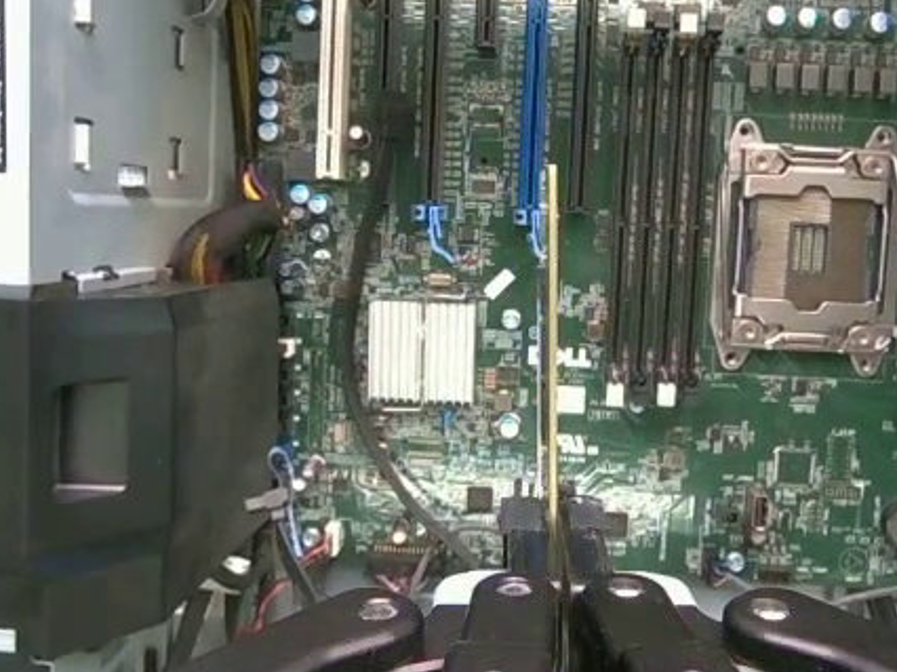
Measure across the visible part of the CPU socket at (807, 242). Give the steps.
Physical size ≈ 8.3 cm
Edges: (802, 349), (812, 147)
Size in the image = √((812 - 802)² + (349 - 147)²) = 202 px
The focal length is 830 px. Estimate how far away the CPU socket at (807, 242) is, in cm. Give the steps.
Depth = focal length × physical size / size in the image = 830 × 8.3 / 202 = 34.1 cm
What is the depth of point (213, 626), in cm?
32.0
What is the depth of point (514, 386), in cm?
35.3
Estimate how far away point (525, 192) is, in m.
0.338
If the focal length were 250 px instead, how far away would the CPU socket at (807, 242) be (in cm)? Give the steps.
Depth = focal length × physical size / size in the image = 250 × 8.3 / 202 = 10.3 cm
